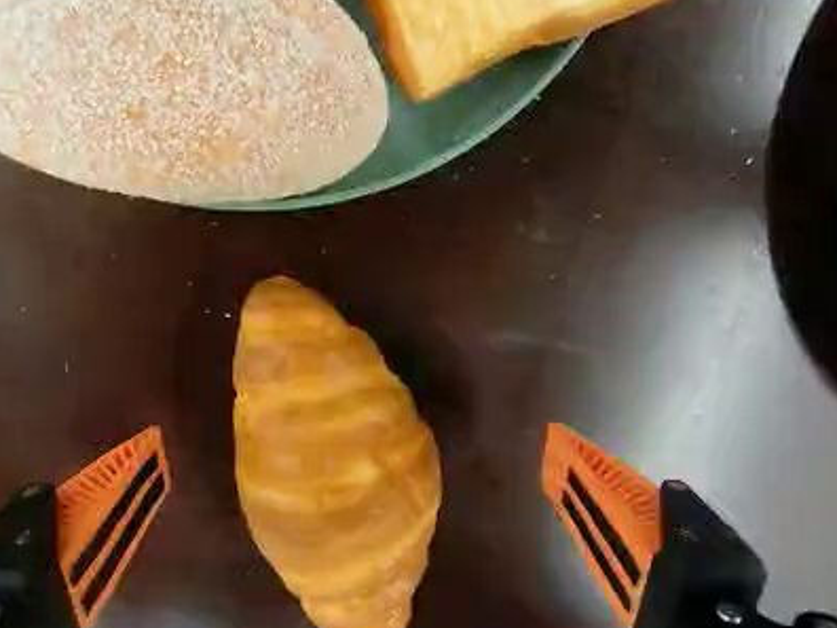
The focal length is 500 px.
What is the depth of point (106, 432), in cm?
18.7
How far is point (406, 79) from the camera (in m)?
0.147
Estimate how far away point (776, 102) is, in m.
0.185
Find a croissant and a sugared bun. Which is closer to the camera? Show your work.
Croissant: at (337, 453), depth ≈ 15.2 cm
Sugared bun: at (144, 51), depth ≈ 10.5 cm
Depths: 10.5 < 15.2
Answer: sugared bun
